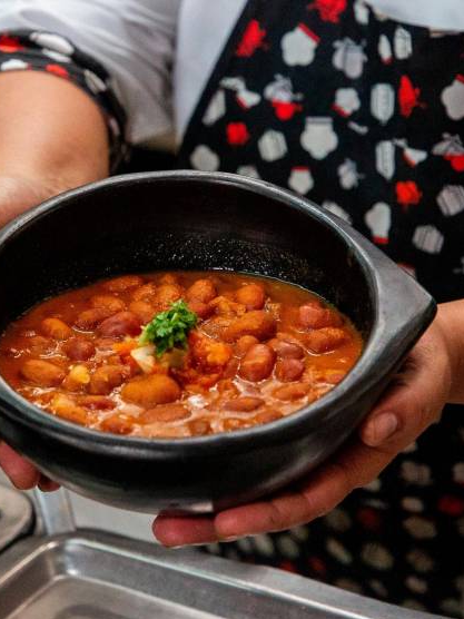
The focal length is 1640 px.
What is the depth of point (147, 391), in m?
0.56
